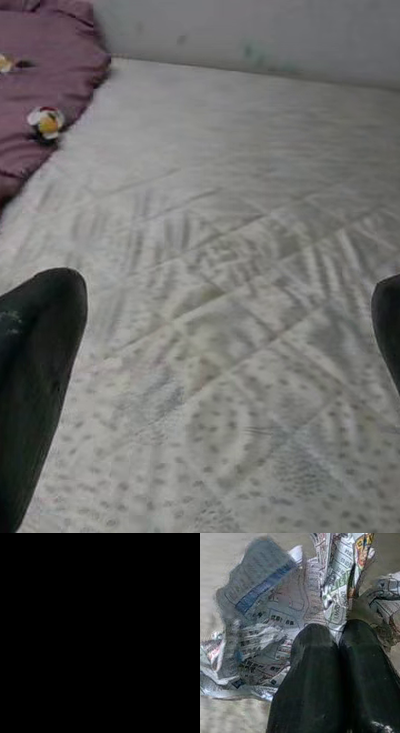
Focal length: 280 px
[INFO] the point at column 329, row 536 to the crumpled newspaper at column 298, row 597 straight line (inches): 1
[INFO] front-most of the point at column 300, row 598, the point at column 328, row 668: point at column 328, row 668
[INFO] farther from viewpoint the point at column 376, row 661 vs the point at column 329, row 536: point at column 329, row 536
